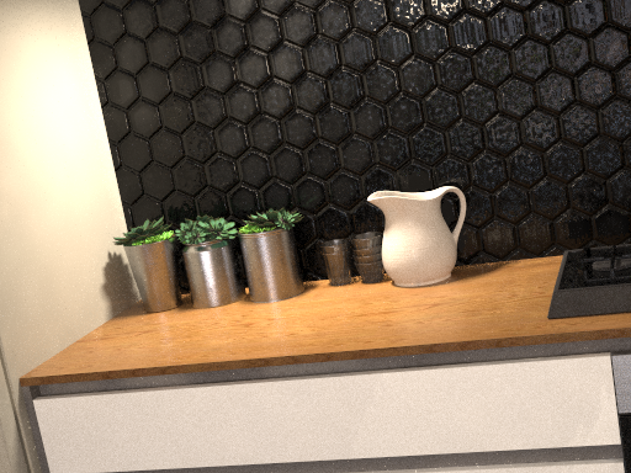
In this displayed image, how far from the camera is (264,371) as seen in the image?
2.16 meters

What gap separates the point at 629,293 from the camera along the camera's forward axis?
78.2 inches

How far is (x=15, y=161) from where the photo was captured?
7.75 ft

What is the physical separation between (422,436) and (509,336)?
0.26 metres

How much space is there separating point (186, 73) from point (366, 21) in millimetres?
466

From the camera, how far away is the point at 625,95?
7.83 feet

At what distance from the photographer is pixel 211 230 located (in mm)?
2617

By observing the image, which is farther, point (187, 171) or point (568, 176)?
point (187, 171)

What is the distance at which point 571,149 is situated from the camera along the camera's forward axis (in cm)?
245

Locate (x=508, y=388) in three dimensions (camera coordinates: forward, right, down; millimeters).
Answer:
(1988, 355, 280)

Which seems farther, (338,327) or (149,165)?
(149,165)

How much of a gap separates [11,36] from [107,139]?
43cm

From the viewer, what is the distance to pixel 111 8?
2.68 meters

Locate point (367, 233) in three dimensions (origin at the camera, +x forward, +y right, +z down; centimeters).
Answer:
(260, 13, -1)

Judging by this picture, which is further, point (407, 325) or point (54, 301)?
point (54, 301)

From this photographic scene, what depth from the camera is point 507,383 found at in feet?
6.52

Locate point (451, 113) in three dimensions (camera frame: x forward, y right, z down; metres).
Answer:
(2.50, 0.31, -0.28)

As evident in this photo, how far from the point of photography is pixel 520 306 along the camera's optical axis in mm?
2154

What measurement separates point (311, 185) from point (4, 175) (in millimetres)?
717

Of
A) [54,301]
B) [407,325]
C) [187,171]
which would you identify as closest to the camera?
[407,325]

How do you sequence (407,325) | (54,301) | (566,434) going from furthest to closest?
(54,301)
(407,325)
(566,434)

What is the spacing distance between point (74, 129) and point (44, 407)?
691 mm

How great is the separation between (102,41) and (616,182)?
1279 millimetres
